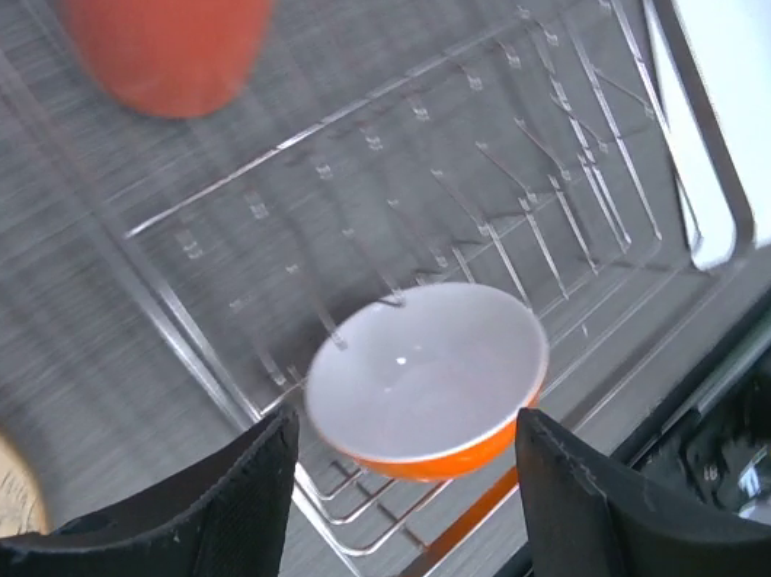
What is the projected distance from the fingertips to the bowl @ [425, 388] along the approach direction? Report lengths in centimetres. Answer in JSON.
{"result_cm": 7.9}
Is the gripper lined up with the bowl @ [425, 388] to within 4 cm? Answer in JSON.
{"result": false}
